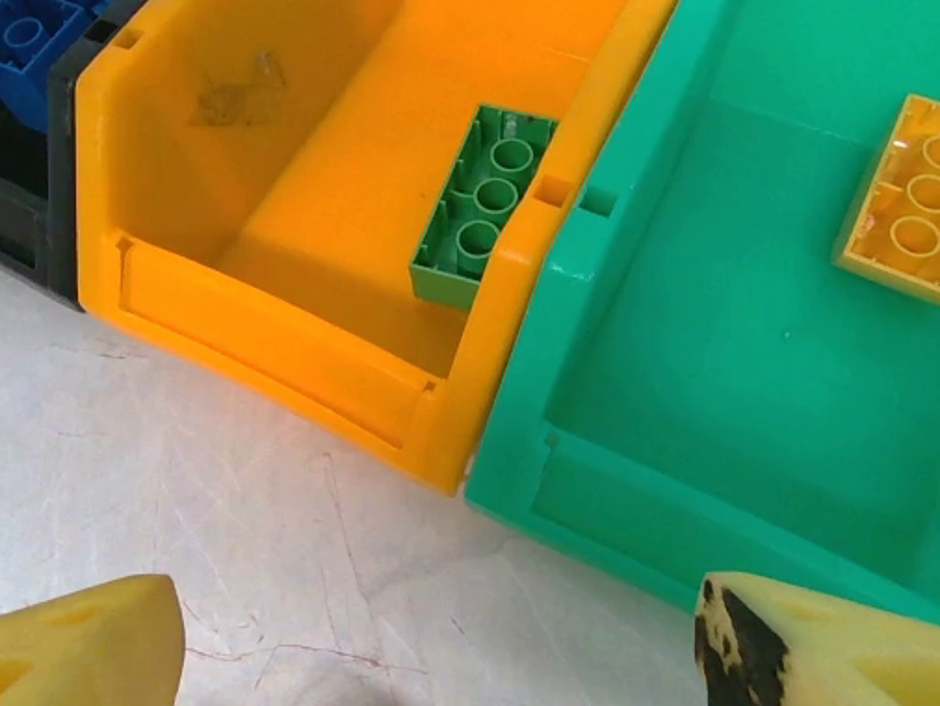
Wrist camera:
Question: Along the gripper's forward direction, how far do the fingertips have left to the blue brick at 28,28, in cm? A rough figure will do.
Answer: around 20 centimetres

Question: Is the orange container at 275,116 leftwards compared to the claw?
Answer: yes

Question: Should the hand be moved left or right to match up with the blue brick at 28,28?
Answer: left

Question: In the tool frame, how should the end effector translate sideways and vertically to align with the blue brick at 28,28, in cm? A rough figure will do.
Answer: left by 14 centimetres, then up by 6 centimetres

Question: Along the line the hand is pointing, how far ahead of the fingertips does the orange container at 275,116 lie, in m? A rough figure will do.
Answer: around 0.18 metres

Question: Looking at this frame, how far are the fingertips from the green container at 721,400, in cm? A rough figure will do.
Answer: around 14 centimetres

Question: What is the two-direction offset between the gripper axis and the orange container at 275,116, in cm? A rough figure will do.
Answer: left by 5 centimetres, then up by 3 centimetres

